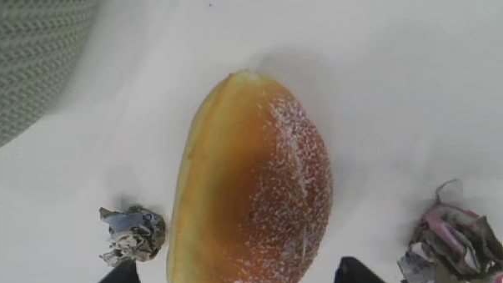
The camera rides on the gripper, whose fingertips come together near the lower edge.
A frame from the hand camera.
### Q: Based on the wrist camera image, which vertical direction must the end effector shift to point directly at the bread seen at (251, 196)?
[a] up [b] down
[a]

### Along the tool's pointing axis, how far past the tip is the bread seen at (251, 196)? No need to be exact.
1 inch

